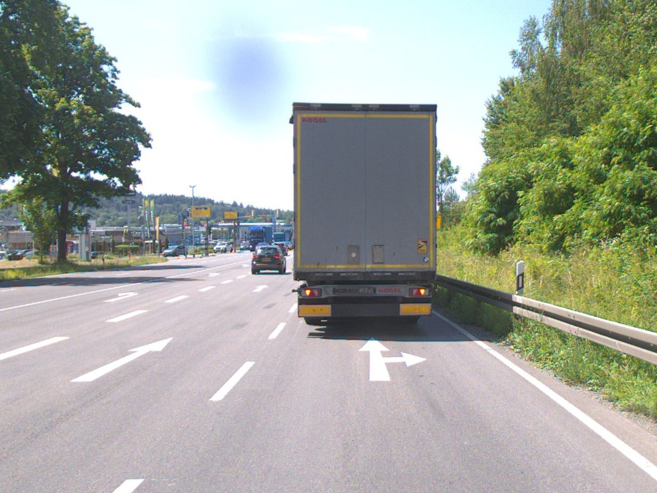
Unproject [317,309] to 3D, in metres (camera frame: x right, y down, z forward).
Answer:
(-0.19, 1.06, 15.18)

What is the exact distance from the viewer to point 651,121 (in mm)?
21611

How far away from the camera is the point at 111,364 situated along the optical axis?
464 inches

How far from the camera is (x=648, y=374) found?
8.21 meters

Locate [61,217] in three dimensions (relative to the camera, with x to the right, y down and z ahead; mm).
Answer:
(-19469, -2014, 64512)

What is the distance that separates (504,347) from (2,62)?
32833 millimetres

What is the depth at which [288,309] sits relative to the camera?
70.9 ft

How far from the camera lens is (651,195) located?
68.6 feet

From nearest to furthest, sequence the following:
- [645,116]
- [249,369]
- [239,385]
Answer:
[239,385]
[249,369]
[645,116]

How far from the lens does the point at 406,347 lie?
44.0 ft

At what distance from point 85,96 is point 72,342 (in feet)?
172

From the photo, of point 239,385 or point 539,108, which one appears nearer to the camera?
point 239,385

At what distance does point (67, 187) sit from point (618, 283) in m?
50.9

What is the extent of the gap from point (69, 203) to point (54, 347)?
5325cm

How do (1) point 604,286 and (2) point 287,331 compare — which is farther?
(1) point 604,286

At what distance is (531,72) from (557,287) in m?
28.6

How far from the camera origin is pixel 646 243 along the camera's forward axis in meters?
21.3

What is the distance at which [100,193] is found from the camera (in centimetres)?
7054

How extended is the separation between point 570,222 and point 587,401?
767 inches

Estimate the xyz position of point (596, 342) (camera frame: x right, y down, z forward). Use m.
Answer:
(3.26, 1.11, 10.16)

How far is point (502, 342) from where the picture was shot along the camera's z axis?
14168 millimetres

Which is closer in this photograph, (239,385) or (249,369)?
(239,385)

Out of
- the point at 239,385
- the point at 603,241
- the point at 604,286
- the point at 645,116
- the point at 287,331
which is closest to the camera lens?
the point at 239,385
